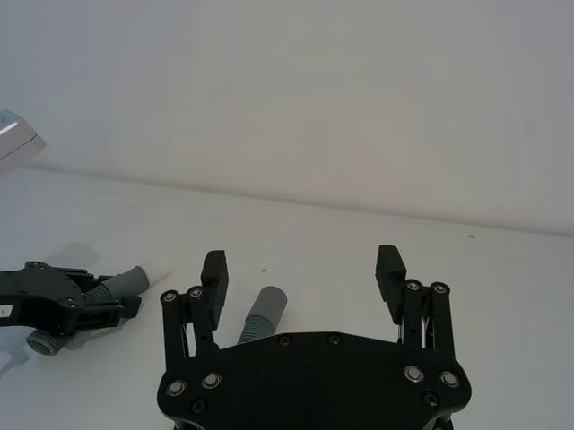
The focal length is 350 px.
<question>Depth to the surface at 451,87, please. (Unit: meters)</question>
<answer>0.375 meters or so.</answer>
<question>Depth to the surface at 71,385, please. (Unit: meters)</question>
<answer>0.271 meters or so.</answer>
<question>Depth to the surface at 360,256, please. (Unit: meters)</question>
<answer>0.411 meters or so.</answer>
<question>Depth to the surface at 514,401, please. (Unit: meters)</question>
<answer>0.245 meters or so.</answer>
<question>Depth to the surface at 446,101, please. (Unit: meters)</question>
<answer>0.385 meters or so.</answer>
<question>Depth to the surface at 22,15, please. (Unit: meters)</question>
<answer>0.480 meters or so.</answer>
